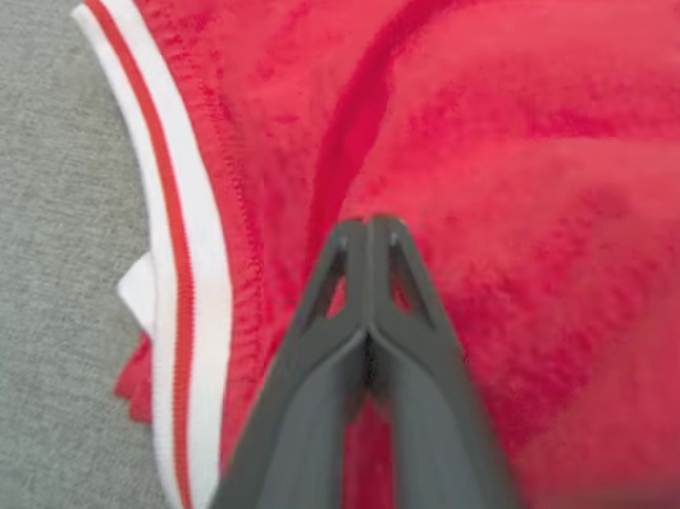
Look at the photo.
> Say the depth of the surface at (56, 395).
It's about 0.139 metres away.
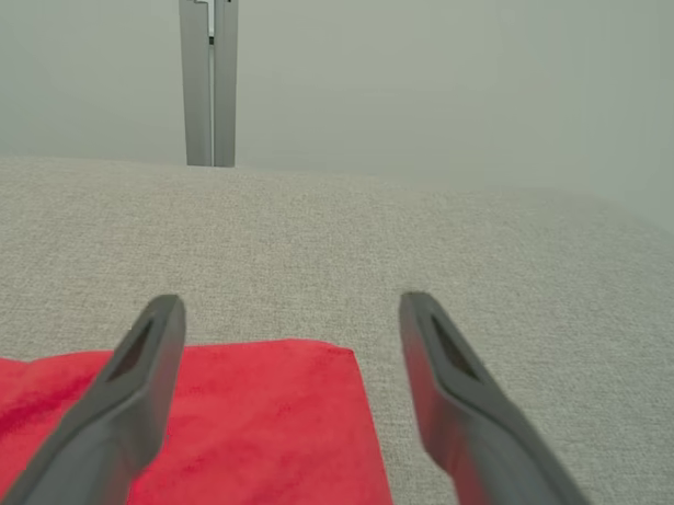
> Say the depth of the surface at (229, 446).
It's about 0.190 metres away.
